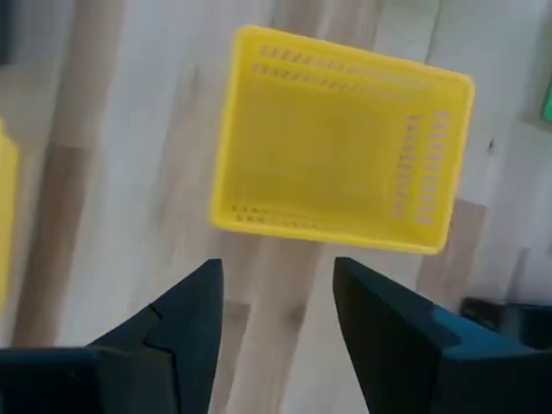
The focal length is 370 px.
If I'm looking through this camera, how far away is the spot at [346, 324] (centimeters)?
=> 9.6 cm
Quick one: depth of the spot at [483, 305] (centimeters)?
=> 32.3 cm
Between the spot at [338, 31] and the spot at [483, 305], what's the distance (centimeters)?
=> 25.0 cm
